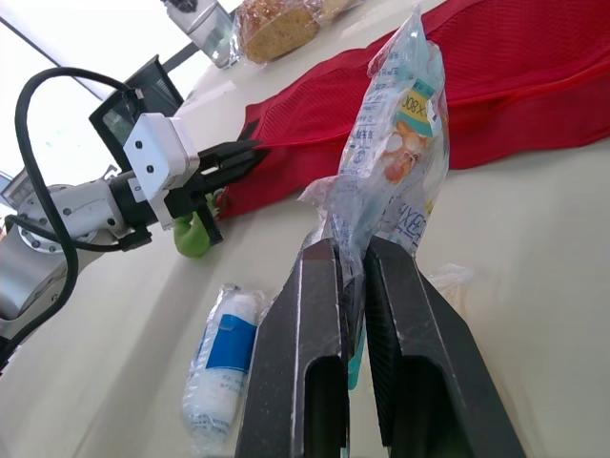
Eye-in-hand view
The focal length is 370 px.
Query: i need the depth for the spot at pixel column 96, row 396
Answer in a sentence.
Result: Its depth is about 0.350 m.
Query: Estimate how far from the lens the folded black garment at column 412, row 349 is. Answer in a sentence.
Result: I can't see the folded black garment here.
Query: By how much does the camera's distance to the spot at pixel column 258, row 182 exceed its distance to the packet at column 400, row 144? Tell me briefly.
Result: Looks like 0.257 m.
